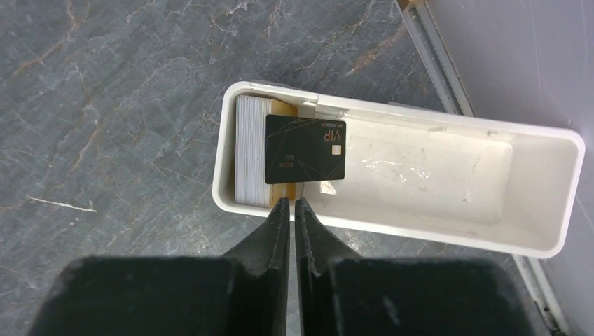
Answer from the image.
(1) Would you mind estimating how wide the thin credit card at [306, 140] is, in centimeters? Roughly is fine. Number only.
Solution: 5
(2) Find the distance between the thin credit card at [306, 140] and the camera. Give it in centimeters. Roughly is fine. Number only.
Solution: 25
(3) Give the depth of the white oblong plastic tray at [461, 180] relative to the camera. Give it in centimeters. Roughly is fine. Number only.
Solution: 28
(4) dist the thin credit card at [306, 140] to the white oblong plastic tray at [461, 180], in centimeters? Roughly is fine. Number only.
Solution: 15
